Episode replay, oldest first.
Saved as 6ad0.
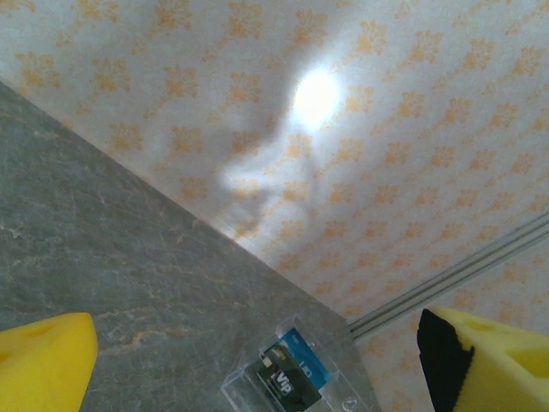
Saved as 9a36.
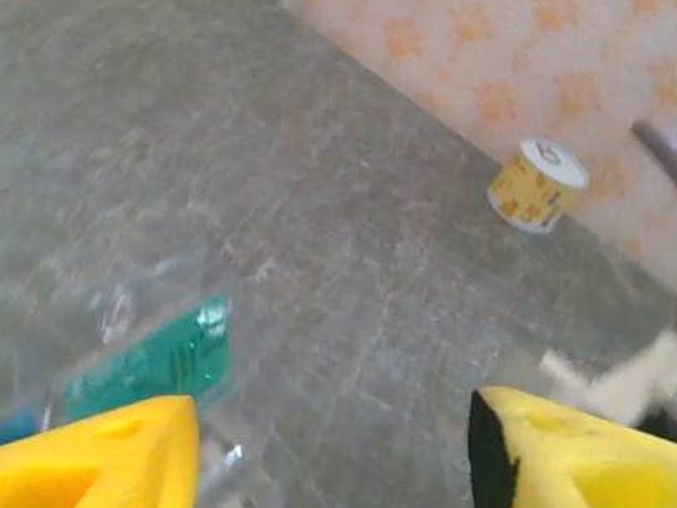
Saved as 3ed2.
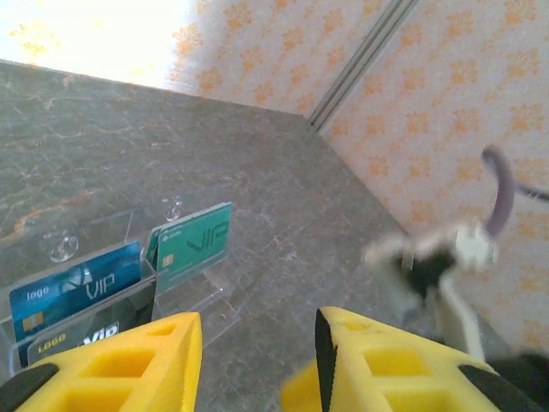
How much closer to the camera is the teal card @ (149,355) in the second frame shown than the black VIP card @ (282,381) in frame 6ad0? 0.186 metres
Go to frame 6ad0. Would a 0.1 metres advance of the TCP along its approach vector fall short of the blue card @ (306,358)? yep
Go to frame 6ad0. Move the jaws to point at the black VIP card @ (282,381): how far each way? right: 0.031 metres, then down: 0.343 metres
